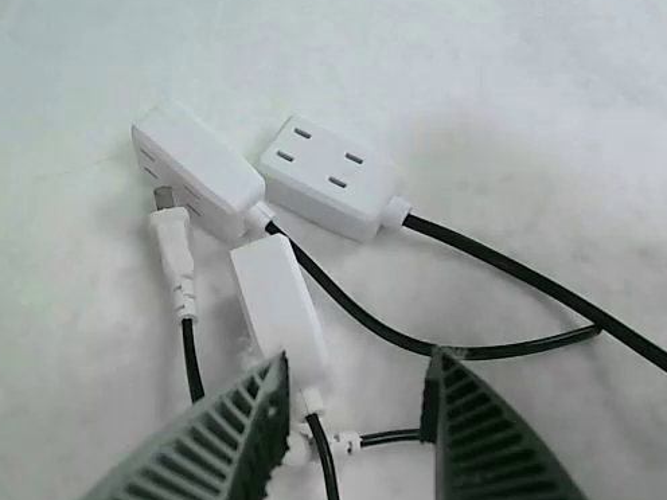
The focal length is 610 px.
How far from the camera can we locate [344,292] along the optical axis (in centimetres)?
19.2

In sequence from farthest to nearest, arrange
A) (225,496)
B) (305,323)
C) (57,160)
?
(57,160)
(305,323)
(225,496)

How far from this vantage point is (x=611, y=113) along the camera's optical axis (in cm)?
22.2

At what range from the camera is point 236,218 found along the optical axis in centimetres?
18.5

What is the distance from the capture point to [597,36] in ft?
0.78

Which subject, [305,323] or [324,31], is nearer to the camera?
[305,323]

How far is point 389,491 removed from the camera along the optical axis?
0.555ft

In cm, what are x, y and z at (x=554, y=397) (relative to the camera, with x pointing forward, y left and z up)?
(18.0, -6.4, -4.3)

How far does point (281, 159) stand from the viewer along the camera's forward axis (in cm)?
19.5

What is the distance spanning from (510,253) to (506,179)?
2.8cm

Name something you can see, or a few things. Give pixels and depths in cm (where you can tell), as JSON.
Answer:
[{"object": "small white two-prong plug", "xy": [172, 253], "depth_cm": 18.2}, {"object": "black cord", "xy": [322, 278]}, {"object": "white flat socket block", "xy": [195, 172], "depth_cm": 18.6}]

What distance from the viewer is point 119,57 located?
0.23 meters

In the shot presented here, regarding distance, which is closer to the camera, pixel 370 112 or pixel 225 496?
pixel 225 496

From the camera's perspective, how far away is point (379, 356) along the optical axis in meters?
0.18

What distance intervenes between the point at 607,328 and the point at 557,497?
115mm

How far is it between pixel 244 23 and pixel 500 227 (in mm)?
128

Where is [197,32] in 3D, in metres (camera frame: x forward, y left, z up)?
(0.239, 0.054, 0.085)
